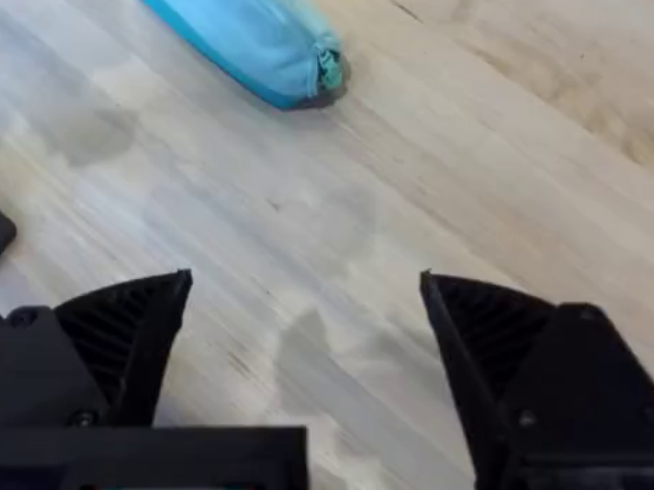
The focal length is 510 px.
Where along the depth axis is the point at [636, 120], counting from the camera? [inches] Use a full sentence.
In camera coordinates, the point at [636, 120] has a depth of 17.0 inches.
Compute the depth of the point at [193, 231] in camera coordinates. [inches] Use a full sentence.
In camera coordinates, the point at [193, 231] has a depth of 18.0 inches.
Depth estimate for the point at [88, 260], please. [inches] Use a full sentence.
From where the picture was taken, the point at [88, 260] is about 18.2 inches away.
